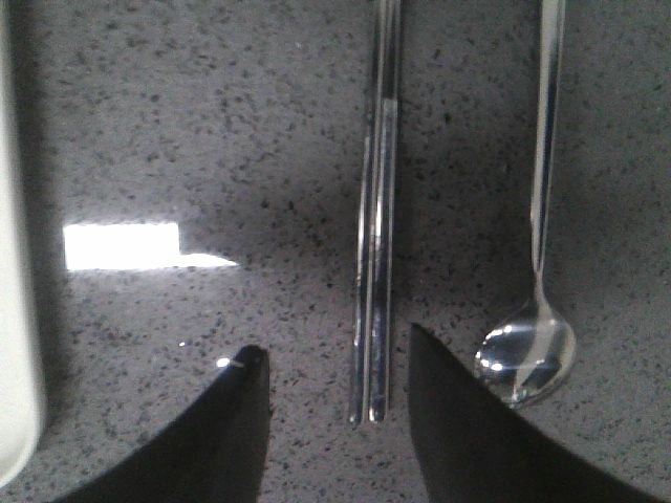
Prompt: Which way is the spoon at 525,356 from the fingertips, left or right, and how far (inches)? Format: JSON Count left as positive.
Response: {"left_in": -2.6}

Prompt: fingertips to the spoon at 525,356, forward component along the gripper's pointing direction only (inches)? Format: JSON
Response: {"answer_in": 2.5}

